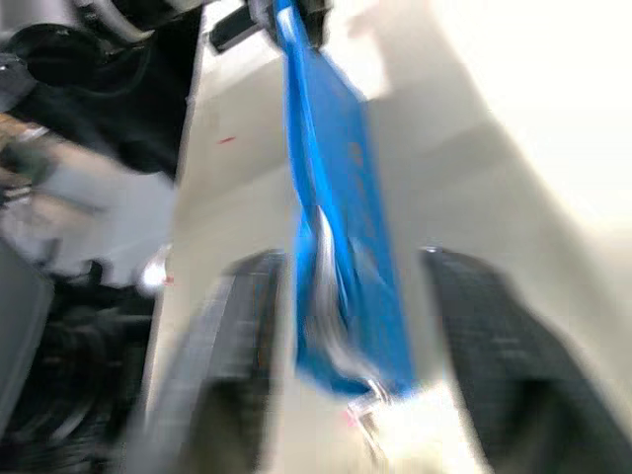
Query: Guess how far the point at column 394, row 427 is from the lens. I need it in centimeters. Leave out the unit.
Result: 15.0
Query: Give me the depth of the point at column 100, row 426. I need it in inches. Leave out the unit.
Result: 11.2
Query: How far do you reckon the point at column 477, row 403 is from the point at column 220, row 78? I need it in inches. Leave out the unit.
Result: 14.2
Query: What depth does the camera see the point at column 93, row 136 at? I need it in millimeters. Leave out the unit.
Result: 795
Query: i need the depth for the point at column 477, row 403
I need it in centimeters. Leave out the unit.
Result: 6.6
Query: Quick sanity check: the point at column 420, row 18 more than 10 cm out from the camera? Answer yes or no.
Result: Yes.
